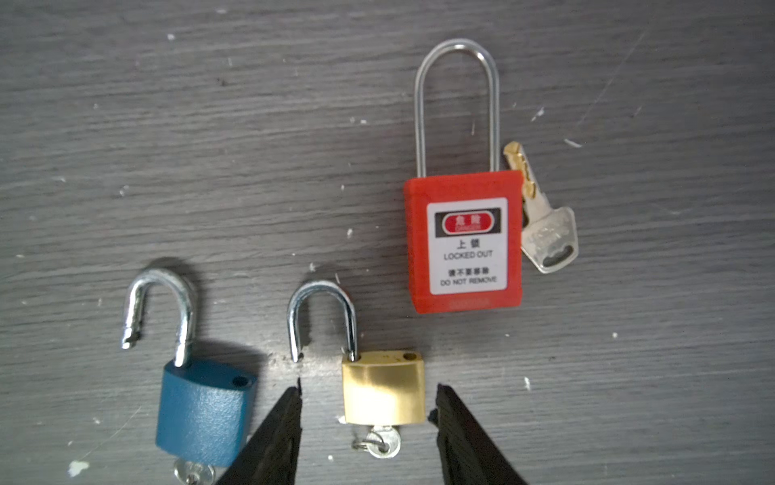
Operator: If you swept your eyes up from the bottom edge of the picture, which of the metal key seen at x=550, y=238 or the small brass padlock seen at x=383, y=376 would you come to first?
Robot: the small brass padlock
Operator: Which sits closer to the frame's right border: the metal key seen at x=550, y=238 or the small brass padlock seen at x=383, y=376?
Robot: the metal key
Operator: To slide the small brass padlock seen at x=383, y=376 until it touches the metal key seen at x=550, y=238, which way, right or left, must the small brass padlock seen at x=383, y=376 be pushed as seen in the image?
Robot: right
